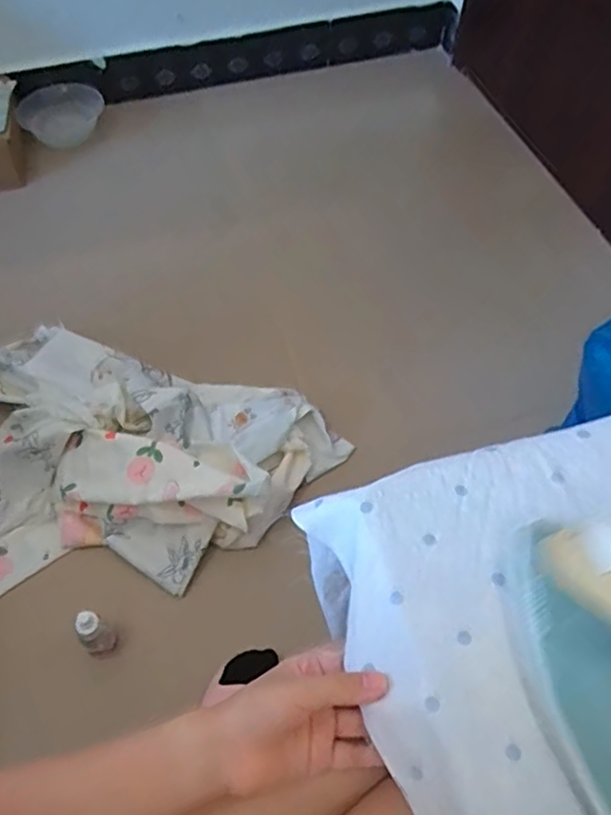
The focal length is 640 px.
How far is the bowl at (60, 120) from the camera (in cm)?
163.9
